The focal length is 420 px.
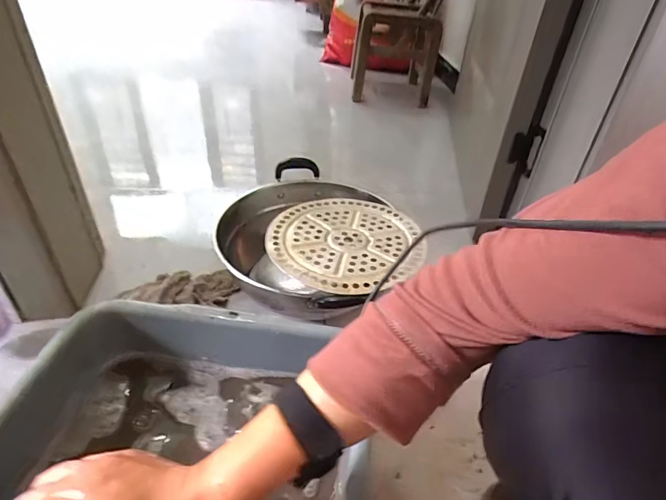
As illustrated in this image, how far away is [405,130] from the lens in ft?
5.134

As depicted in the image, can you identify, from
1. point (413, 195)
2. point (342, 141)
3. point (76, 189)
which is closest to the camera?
point (76, 189)

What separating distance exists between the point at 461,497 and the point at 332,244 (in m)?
0.382

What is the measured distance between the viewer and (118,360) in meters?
0.561

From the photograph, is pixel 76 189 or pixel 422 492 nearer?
pixel 422 492

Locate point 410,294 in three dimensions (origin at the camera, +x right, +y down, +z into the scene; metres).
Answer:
(0.056, 0.032, 0.299)

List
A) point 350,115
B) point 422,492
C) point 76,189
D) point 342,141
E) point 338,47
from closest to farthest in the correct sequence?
point 422,492 < point 76,189 < point 342,141 < point 350,115 < point 338,47

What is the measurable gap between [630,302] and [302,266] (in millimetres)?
452

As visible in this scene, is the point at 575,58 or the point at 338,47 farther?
the point at 338,47

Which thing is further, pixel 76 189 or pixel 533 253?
pixel 76 189

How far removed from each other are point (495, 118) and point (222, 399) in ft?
2.749

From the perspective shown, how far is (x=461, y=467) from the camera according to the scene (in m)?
0.549

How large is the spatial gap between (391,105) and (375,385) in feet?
5.202

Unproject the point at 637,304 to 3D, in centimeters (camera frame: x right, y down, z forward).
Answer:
(15.0, 2.7, 19.8)

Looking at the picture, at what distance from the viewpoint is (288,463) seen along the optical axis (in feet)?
0.976

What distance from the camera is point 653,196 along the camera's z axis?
0.184 meters

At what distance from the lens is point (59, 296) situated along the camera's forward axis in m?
0.678

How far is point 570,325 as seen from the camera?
0.227 meters

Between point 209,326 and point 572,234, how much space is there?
1.446 feet

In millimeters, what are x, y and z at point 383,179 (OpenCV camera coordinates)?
(150, -207, 1239)

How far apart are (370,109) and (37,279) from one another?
122.5 centimetres

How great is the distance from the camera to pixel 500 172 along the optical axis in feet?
2.715

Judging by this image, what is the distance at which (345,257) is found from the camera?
24.83 inches
